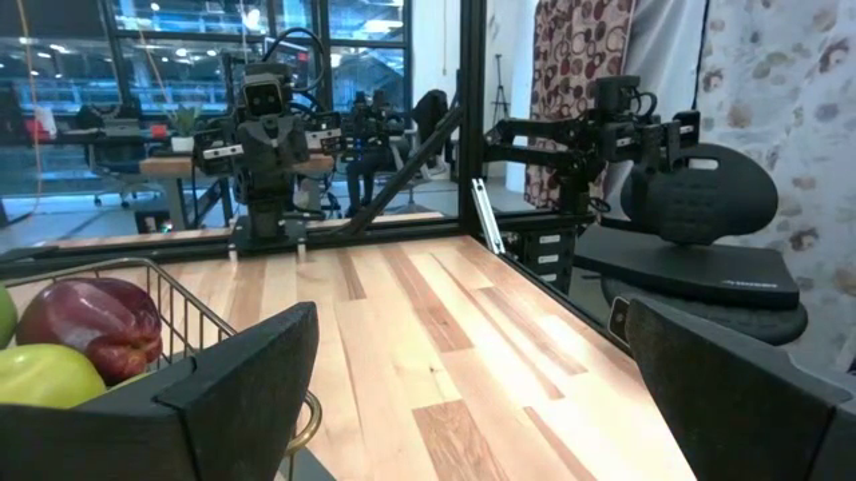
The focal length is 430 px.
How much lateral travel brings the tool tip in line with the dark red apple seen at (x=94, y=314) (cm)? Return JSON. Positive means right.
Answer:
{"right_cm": -22.8}
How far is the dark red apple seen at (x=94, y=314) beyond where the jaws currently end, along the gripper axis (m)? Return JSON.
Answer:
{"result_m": 0.146}
